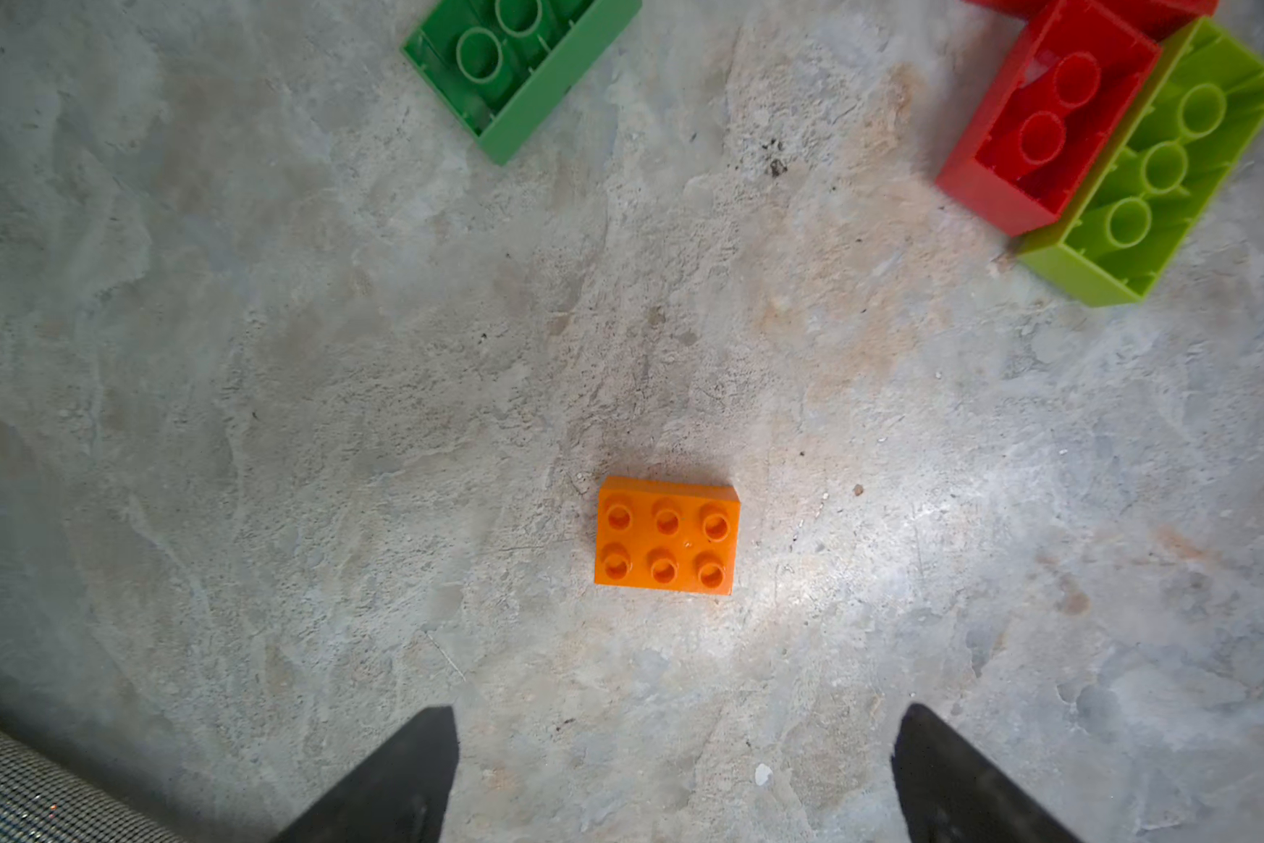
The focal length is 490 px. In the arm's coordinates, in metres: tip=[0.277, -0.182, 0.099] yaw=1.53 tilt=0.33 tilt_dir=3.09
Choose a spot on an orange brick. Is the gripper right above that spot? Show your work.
Orange brick: pixel (668, 529)
Spot straight below the gripper: (676, 575)
Error right in the image ≈ -0.003 m
Error up in the image ≈ 0.015 m
Image right, in the arm's axes = (cos(yaw), sin(yaw)) = (cos(1.53), sin(1.53)) = (0.041, 0.999)
Image up, in the arm's axes = (-sin(yaw), cos(yaw)) = (-0.999, 0.041)
Move = error right × image right + error up × image up = -0.003 × (0.041, 0.999) + 0.015 × (-0.999, 0.041) = (-0.015, -0.002) m
Goal = tip + move = (0.277, -0.182) + (-0.015, -0.002) = (0.262, -0.184) m
Distance to move = √((-0.015)² + (-0.002)²) = 0.015 m
Lined up (within 0.02 m)? 0.015 < 0.02, so yes
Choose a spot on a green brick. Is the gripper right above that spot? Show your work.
Green brick: pixel (1209, 97)
Spot straight below the gripper: (676, 575)
Error right in the image ≈ 0.156 m
Error up in the image ≈ 0.134 m
Image right, in the arm's axes = (cos(yaw), sin(yaw)) = (cos(1.53), sin(1.53)) = (0.041, 0.999)
Image up, in the arm's axes = (-sin(yaw), cos(yaw)) = (-0.999, 0.041)
Move = error right × image right + error up × image up = 0.156 × (0.041, 0.999) + 0.134 × (-0.999, 0.041) = (-0.127, 0.161) m
Goal = tip + move = (0.277, -0.182) + (-0.127, 0.161) = (0.150, -0.021) m
Distance to move = √((-0.127)² + 0.161²) = 0.205 m
Lined up (within 0.02 m)? 0.205 ≥ 0.02, so no
